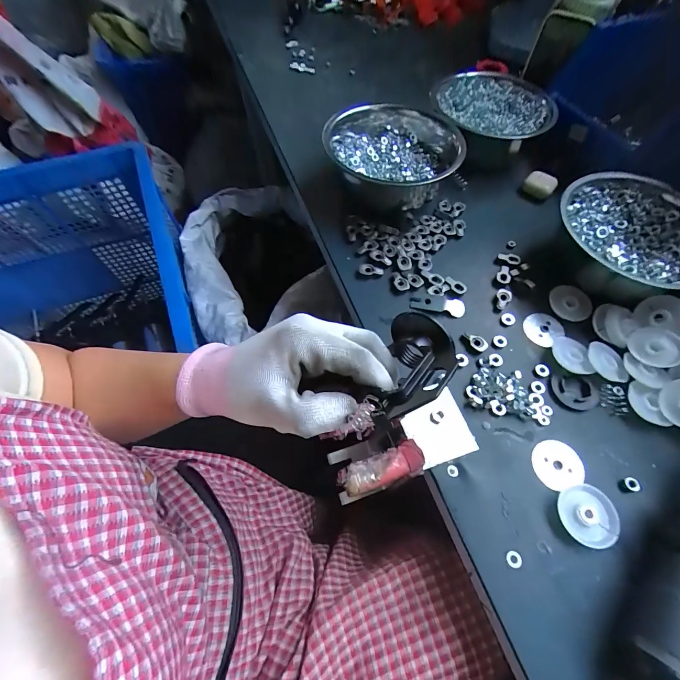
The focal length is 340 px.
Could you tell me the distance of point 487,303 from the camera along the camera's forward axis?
0.40 meters

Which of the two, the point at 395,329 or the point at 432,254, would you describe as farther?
the point at 432,254

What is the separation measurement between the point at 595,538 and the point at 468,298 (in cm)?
26.3

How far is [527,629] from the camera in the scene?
24.2 cm

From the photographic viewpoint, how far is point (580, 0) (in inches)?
17.44

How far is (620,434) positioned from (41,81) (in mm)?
1638

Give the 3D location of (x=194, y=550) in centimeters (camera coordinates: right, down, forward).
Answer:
(-12.4, 18.1, 29.2)

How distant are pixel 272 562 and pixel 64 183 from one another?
772 millimetres

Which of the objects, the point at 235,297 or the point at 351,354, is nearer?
the point at 351,354

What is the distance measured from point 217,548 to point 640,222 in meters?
0.59

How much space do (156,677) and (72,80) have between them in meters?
1.52

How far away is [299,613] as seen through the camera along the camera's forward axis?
31.7 centimetres

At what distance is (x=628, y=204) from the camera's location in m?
0.40

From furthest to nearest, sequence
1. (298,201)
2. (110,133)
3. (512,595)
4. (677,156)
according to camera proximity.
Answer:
(110,133) → (298,201) → (677,156) → (512,595)

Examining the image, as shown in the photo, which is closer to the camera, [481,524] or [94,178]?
[481,524]

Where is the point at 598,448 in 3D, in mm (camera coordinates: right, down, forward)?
(254, 106, 313)

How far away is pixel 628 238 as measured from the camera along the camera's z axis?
39.9 centimetres

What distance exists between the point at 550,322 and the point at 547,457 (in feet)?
0.52

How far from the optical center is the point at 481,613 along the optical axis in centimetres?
29.4

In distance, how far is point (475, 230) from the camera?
45.5 cm

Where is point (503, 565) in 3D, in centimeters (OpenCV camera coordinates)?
(13.7, 18.7, 26.8)

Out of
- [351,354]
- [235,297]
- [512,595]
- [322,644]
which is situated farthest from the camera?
[235,297]

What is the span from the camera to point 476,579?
0.977 feet
